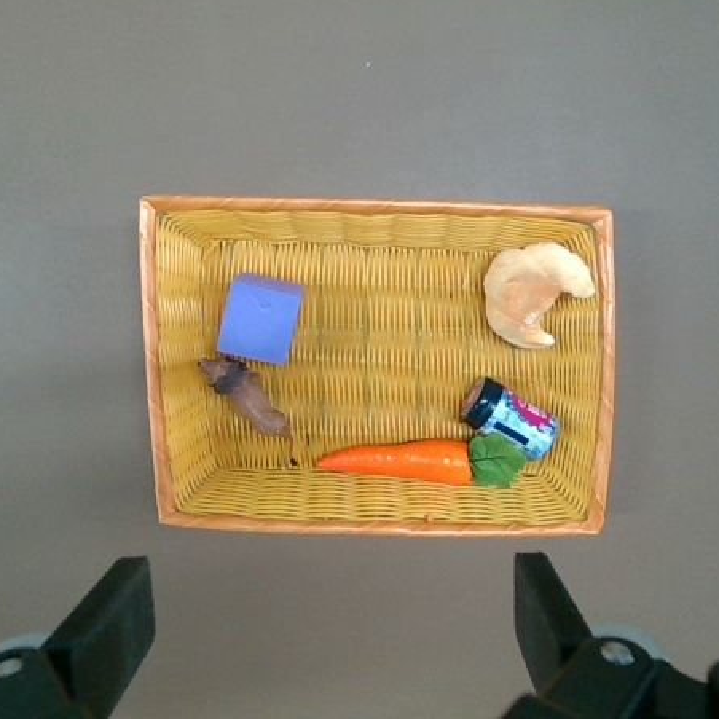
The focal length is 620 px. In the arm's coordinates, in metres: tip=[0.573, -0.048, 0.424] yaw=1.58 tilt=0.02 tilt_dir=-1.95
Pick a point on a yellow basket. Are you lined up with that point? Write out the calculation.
Yellow basket: at (392, 345)
Going straight down, the gripper lands at: (370, 354)
Error right in the picture ~ 0.021 m
Error up in the picture ~ 0.009 m
Picture right, in the arm's axes = (cos(yaw), sin(yaw)) = (cos(1.58), sin(1.58)) = (-0.009, 1.000)
Picture up, in the arm's axes = (-sin(yaw), cos(yaw)) = (-1.000, -0.009)
Move = error right * picture right + error up * picture up = 0.021 * (-0.009, 1.000) + 0.009 * (-1.000, -0.009) = (-0.009, 0.021) m
Target = tip + move = (0.573, -0.048) + (-0.009, 0.021) = (0.564, -0.027) m
Distance to move = sqrt((-0.009)**2 + 0.021**2) = 0.023 m
Lined up (within 0.02 m)? 0.023 >= 0.02, so no
